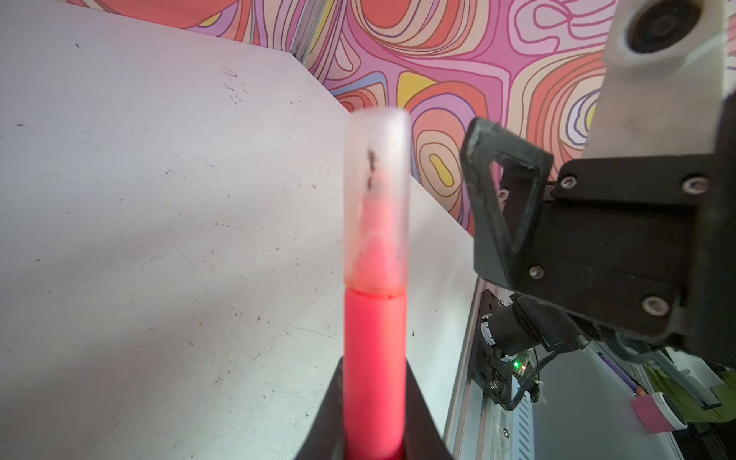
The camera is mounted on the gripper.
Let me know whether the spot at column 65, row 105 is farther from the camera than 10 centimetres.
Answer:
Yep
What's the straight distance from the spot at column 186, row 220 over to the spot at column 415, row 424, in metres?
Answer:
Around 0.287 metres.
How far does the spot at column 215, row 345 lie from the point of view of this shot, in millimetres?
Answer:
I'd estimate 213 millimetres.
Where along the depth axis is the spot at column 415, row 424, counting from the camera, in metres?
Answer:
0.061 metres from the camera.
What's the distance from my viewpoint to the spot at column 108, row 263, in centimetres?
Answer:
Around 20.4 centimetres.
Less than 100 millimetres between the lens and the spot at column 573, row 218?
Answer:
Nope
